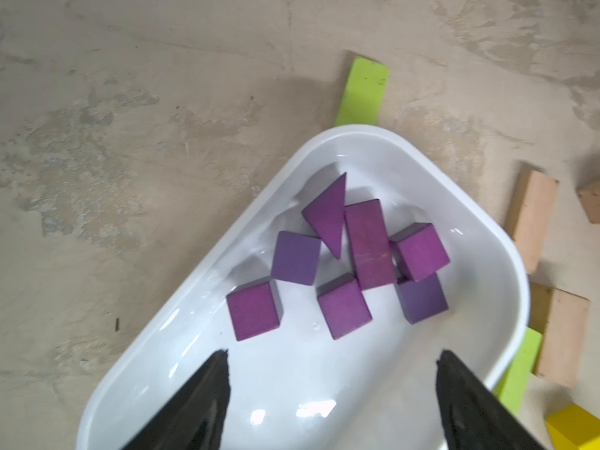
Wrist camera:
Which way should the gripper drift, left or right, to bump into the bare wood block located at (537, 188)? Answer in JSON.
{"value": "right"}
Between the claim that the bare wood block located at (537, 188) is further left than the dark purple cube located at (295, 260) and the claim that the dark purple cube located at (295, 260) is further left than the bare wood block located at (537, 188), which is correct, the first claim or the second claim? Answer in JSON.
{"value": "the second claim"}
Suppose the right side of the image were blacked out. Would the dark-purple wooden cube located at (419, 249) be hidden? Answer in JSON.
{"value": "yes"}
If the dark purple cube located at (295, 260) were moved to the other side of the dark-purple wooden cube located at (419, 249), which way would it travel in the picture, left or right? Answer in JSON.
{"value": "right"}
